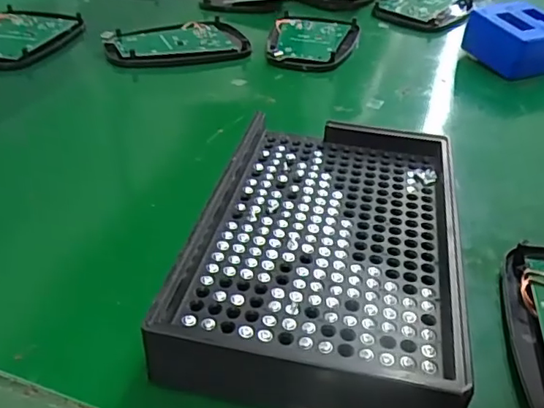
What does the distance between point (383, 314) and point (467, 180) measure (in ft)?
0.37

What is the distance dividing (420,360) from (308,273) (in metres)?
0.05

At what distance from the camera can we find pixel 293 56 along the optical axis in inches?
14.47

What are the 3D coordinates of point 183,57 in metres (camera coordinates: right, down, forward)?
(-0.059, -0.098, 0.365)

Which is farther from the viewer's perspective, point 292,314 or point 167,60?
point 167,60

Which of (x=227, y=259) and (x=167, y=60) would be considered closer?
(x=227, y=259)

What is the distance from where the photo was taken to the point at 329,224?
0.21 meters

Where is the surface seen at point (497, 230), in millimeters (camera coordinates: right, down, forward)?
(96, 11, 234)

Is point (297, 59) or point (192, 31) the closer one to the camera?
point (297, 59)

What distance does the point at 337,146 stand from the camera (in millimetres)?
256

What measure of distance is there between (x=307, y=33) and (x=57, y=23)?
18.3 centimetres

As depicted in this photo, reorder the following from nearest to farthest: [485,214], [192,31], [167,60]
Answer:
[485,214], [167,60], [192,31]

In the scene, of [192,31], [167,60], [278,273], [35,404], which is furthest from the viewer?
[192,31]

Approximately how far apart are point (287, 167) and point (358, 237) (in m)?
0.05

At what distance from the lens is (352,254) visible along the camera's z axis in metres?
0.20

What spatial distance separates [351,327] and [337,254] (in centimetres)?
3.4

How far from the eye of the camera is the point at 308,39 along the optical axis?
396 millimetres

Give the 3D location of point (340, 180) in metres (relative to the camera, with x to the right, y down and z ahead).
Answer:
(0.029, -0.010, 0.234)

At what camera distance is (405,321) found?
173 mm

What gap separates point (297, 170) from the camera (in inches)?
9.43

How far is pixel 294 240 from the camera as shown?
0.20m

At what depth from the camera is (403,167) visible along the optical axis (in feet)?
0.80

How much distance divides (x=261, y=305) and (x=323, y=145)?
0.341 ft
